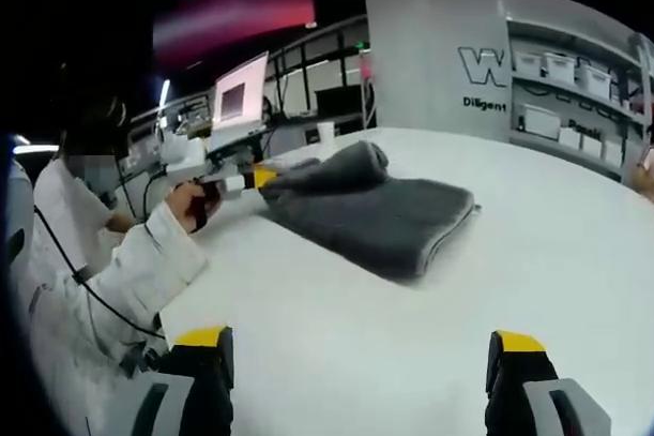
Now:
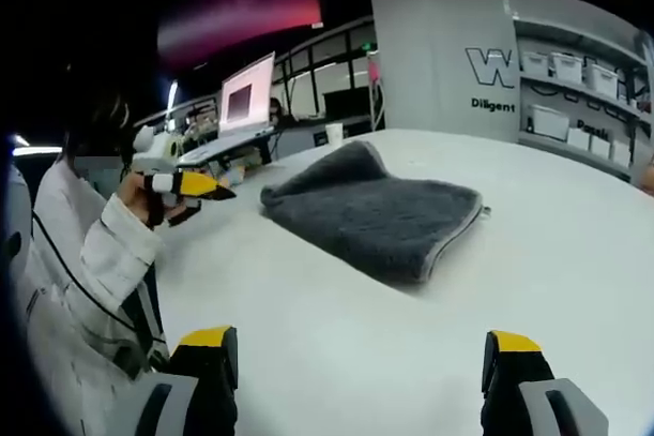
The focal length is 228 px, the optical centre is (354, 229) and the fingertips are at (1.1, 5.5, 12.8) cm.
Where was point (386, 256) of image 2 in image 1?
[383, 252]
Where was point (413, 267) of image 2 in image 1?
[409, 262]
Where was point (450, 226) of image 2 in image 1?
[443, 223]
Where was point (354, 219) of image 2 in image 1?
[352, 216]
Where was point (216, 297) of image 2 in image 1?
[213, 294]
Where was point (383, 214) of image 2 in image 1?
[380, 212]
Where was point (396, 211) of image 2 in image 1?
[392, 209]
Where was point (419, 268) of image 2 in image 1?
[414, 263]
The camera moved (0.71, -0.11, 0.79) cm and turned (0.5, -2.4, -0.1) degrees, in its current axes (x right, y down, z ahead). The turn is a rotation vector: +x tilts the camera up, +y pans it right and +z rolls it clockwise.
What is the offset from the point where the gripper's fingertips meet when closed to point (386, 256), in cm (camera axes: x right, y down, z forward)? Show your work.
In image 1: (383, 252)
Lens distortion: small
Without the rotation = (383, 252) rotated by (-0.5, 2.4, 0.1) degrees = (393, 254)
Shift in x = 393 - 386 = 7 px, too small to triangulate
Depth by eye ≈ 21.3 cm
Right of the camera = (x - centre x) × depth / focal length = (386 - 354) × 21.3 / 228 = 3.0 cm
Down from the camera = (y - centre y) × depth / focal length = (256 - 229) × 21.3 / 228 = 2.5 cm
From the fingertips = (right, down, depth) - fingertips = (3.0, 2.5, 21.3) - (1.1, 5.5, 12.8) = (1.9, -3.0, 8.5) cm
Between the fingers? no
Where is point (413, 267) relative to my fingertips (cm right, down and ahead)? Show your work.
In image 1: (409, 262)
Lens distortion: small
Without the rotation = (409, 262) rotated by (-0.5, 2.4, 0.1) degrees = (419, 265)
Shift in x = 419 - 413 = 6 px, too small to triangulate
Depth by eye ≈ 19.5 cm
Right of the camera ≈ 5.2 cm
Down from the camera ≈ 3.3 cm
From the fingertips = (right, down, depth) - fingertips = (5.2, 3.3, 19.5) - (1.1, 5.5, 12.8) = (4.1, -2.2, 6.7) cm
Between the fingers? no
